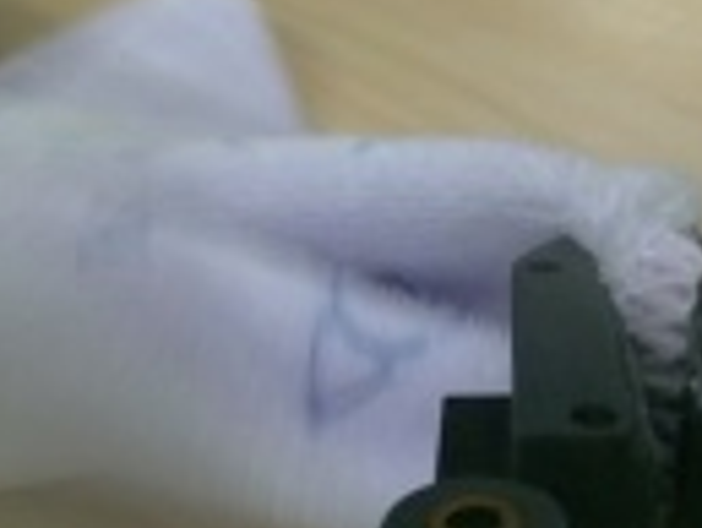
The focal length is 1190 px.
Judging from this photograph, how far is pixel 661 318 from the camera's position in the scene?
9.5 cm

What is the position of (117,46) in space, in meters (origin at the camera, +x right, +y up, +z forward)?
(-0.067, 0.064, 0.362)

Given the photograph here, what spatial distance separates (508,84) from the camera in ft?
1.139

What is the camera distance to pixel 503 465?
8.4 centimetres

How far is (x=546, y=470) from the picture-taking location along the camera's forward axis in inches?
2.99

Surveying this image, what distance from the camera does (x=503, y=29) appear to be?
36.4 centimetres

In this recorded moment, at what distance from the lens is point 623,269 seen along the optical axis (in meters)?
0.100

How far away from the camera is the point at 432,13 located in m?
0.376

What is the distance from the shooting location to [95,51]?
36.3 centimetres

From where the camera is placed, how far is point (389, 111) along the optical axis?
0.349 metres
